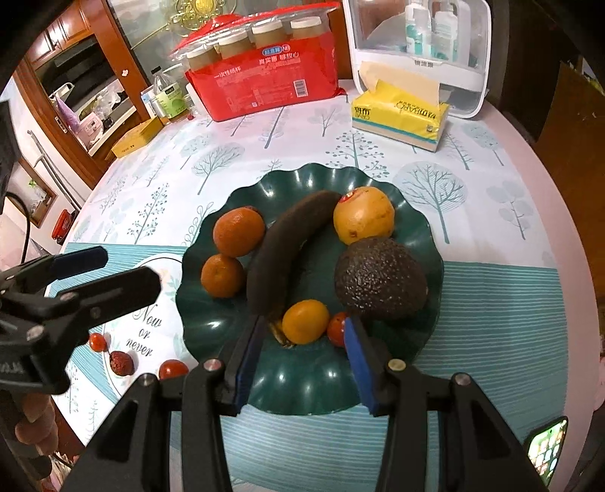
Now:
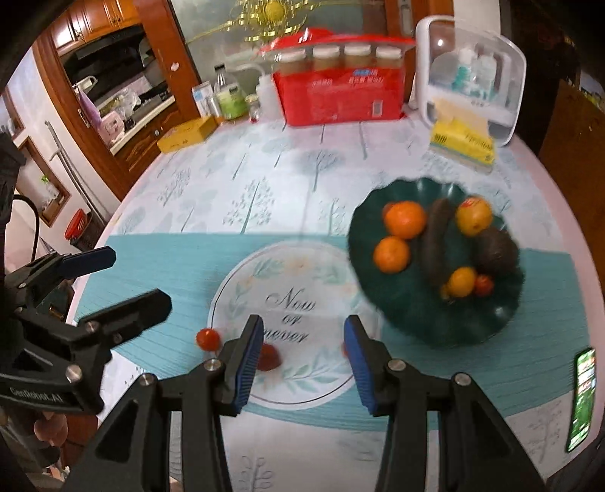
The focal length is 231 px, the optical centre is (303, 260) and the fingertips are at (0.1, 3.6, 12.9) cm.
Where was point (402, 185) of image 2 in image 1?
[275, 178]
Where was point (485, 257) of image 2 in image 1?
[344, 287]
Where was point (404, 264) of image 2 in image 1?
[235, 288]
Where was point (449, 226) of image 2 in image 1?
[325, 229]
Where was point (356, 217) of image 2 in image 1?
[205, 226]
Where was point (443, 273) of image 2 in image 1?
[278, 306]
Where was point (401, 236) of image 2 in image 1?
[228, 254]
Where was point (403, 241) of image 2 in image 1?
[232, 259]
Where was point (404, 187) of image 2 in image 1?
[278, 179]
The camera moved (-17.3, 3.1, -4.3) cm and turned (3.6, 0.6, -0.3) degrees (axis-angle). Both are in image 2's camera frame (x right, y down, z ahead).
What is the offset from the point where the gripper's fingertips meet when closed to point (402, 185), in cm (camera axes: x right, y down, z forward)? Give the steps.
In image 1: (275, 178)
Lens distortion: too large to triangulate
Depth by eye ≈ 29.5 cm
Right of the camera ≈ 14.0 cm
Down from the camera ≈ -10.6 cm
Offset = (right, down, depth) - fingertips = (14.0, -10.6, 29.5) - (0.1, 3.6, 12.9) = (13.9, -14.2, 16.6) cm
Between the fingers? no
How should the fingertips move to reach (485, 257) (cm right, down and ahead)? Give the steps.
In image 1: (344, 287)
Lens distortion: too large to triangulate
Depth by eye ≈ 19.6 cm
Right of the camera ≈ 20.0 cm
Down from the camera ≈ -0.3 cm
Offset = (right, down, depth) - fingertips = (20.0, -0.3, 19.6) - (0.1, 3.6, 12.9) = (19.9, -3.9, 6.7) cm
Between the fingers? no
